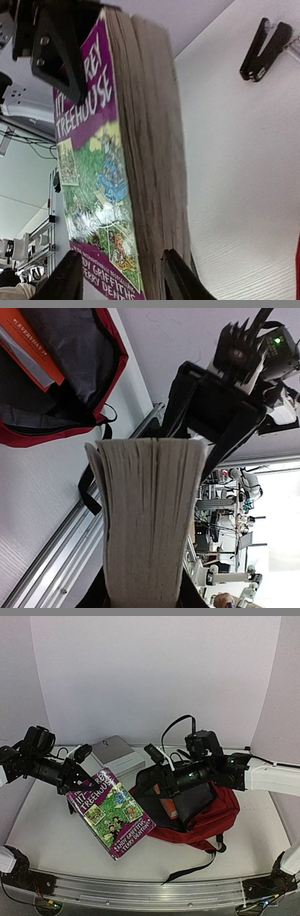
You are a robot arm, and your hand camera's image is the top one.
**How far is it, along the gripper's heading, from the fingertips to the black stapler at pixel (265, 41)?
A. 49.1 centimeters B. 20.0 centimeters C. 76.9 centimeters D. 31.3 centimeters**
D

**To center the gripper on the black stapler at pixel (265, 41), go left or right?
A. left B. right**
B

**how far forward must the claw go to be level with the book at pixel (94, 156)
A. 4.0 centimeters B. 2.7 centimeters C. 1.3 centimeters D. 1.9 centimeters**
A

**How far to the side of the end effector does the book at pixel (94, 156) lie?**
left 1.8 centimeters

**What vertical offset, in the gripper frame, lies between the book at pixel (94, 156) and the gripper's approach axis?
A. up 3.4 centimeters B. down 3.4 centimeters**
A

